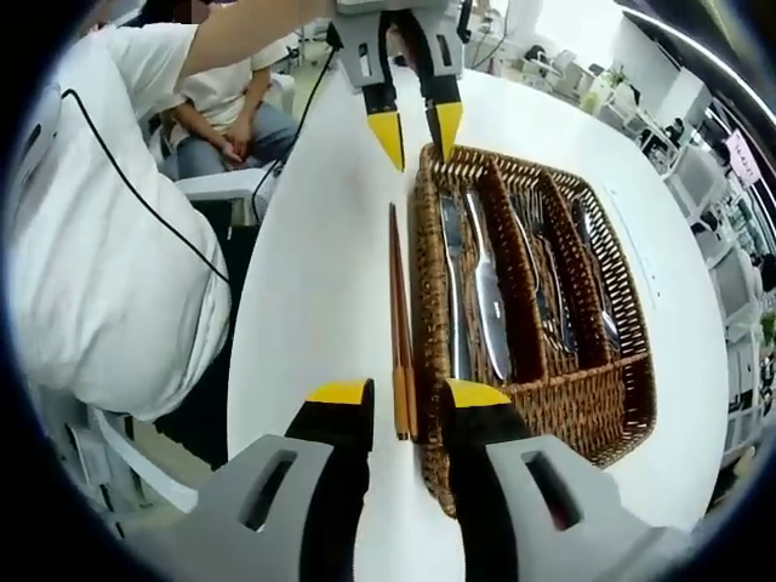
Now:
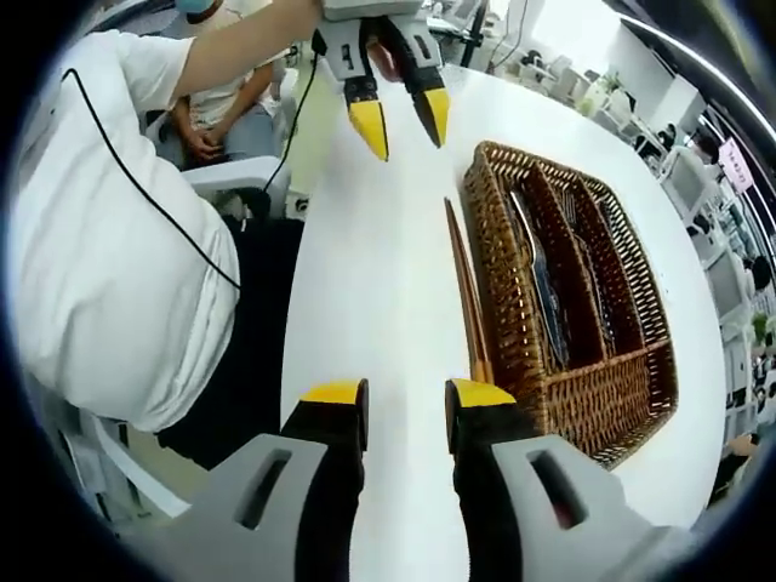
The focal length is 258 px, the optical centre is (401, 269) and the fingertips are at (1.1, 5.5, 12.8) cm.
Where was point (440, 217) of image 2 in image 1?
[383, 223]
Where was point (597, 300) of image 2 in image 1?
[557, 307]
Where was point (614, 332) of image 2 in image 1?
[578, 343]
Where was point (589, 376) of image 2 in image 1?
[539, 391]
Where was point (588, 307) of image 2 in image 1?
[532, 316]
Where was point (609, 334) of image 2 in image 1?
[572, 345]
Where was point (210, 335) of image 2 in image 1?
[210, 338]
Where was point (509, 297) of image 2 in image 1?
[432, 304]
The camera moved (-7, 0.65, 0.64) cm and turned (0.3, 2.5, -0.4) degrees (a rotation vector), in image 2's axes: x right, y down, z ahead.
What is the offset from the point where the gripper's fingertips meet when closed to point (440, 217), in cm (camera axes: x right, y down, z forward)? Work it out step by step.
Same point in image 1: (383, 223)
Lens distortion: small
Without the rotation = (383, 223) rotated by (-0.3, -2.5, 0.4) degrees = (372, 224)
Parallax in x = 372 - 440 = -68 px
Pixels from centre = 372 - 401 = -29 px
Depth = (focal length × move right - pixels from centre × move ahead) / parallax = (258 × (-7) - (-29) × 0.64) / (-68) = (-1806 - (-18.56)) / (-68) = -1787.44 / (-68) = 26.3 cm
Right of the camera ≈ 4.0 cm
Down from the camera ≈ -5.5 cm
From the fingertips = (right, down, depth) - fingertips = (4.0, -5.5, 26.3) - (1.1, 5.5, 12.8) = (2.9, -11.0, 13.5) cm
Would the fingertips close on that exact spot? no
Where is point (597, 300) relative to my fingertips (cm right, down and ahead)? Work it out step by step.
Same point in image 1: (557, 307)
Lens distortion: too large to triangulate
Estimated depth ≈ 23.1 cm
Right of the camera ≈ 22.3 cm
Down from the camera ≈ 3.5 cm
From the fingertips = (right, down, depth) - fingertips = (22.3, 3.5, 23.1) - (1.1, 5.5, 12.8) = (21.2, -2.0, 10.3) cm
Would the fingertips close on that exact spot? no
